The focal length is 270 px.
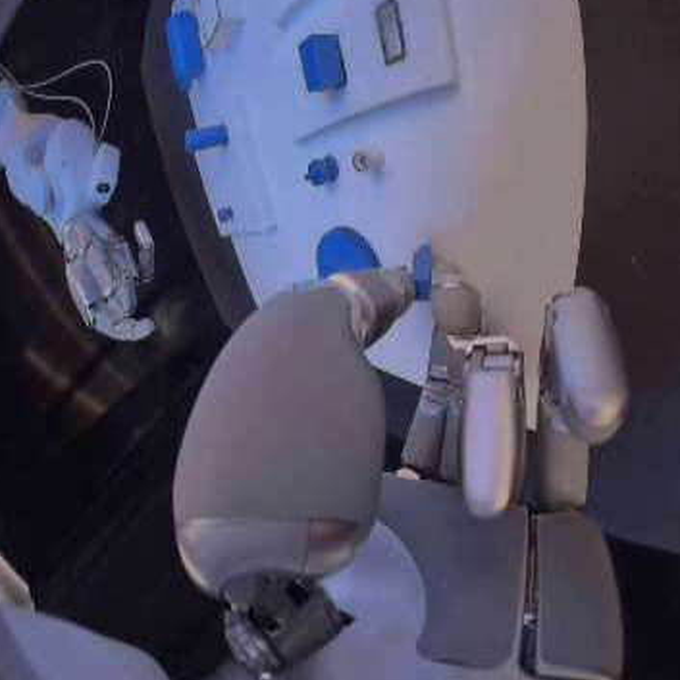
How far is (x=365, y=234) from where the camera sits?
0.542ft

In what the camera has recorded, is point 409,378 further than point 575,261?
Yes

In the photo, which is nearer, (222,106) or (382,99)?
(382,99)

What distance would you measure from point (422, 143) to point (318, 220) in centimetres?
10.4

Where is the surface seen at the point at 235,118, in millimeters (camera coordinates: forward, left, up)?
(194, 100, 155)

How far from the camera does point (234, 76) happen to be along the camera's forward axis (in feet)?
0.563

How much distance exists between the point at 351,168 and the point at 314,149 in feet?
0.108

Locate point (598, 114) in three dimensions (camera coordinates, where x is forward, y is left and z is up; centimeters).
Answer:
(4.8, -8.9, 6.6)

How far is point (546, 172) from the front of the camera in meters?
0.073

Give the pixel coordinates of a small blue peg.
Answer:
(424, 268)

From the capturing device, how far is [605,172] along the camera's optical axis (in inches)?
2.15

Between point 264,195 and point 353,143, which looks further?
point 264,195

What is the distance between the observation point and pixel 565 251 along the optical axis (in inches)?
3.20

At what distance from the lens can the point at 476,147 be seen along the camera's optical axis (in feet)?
0.291

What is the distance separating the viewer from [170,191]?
516 mm

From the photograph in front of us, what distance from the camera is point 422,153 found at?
109 millimetres

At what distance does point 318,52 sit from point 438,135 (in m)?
0.066

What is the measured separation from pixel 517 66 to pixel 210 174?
0.319 meters
